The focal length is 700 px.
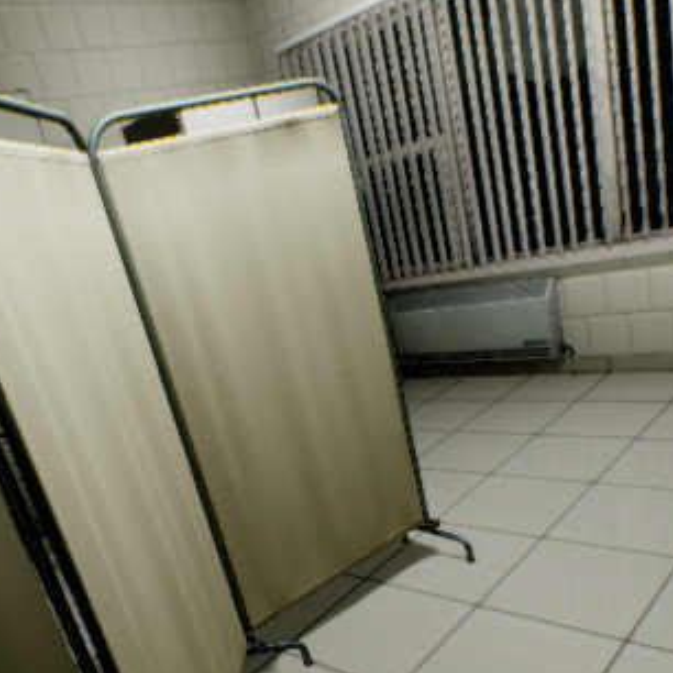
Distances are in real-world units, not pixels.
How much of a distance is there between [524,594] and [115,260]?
1.72 meters

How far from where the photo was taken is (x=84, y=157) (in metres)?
1.87

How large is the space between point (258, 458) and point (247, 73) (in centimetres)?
401

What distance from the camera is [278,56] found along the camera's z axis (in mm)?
5481

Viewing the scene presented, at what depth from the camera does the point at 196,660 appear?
5.43 ft

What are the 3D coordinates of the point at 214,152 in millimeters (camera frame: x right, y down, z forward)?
(-369, -515, 2190)

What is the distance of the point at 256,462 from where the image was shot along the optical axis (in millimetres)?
2238

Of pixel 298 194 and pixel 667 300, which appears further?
pixel 667 300

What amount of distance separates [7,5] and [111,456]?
366 centimetres

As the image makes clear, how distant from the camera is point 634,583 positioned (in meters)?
2.32

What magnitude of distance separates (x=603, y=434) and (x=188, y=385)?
92.4 inches

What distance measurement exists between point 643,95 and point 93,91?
3153mm

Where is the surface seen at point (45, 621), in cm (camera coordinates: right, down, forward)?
(-51, 50, 113)

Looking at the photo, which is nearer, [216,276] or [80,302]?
[80,302]

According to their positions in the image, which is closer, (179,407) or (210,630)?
(210,630)

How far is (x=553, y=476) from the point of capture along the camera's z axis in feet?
10.7

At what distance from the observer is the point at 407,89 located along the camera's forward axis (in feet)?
16.8

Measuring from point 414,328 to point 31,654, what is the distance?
168 inches

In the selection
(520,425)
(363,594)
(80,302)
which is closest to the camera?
(80,302)

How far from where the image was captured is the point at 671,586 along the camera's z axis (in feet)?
7.43

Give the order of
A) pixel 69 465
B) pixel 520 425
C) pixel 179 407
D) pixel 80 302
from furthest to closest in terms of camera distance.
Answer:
pixel 520 425 > pixel 179 407 > pixel 80 302 > pixel 69 465

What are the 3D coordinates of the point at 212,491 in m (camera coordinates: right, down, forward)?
(-0.40, 0.50, 2.15)

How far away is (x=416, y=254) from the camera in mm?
5112
